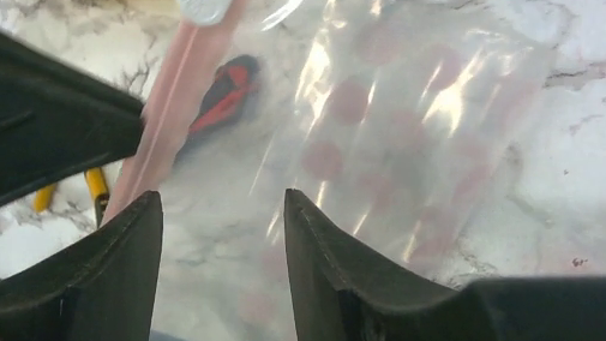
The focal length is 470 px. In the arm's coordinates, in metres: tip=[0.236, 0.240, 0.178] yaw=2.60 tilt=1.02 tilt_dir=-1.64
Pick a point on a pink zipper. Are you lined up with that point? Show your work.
Pink zipper: pixel (198, 48)
Spot straight below the gripper: (395, 169)
Error right in the picture ≈ 0.004 m
Error up in the picture ≈ 0.046 m
Picture right, in the arm's axes = (cos(yaw), sin(yaw)) = (cos(2.60), sin(2.60)) = (-0.857, 0.516)
Picture up, in the arm's axes = (-sin(yaw), cos(yaw)) = (-0.516, -0.857)
Move = error right × picture right + error up × picture up = 0.004 × (-0.857, 0.516) + 0.046 × (-0.516, -0.857) = (-0.027, -0.037) m
New position = tip + move = (0.236, 0.240) + (-0.027, -0.037) = (0.209, 0.203) m
Length of the move = √((-0.027)² + (-0.037)²) = 0.046 m
Lined up (within 0.02 m)? 0.046 ≥ 0.02, so no
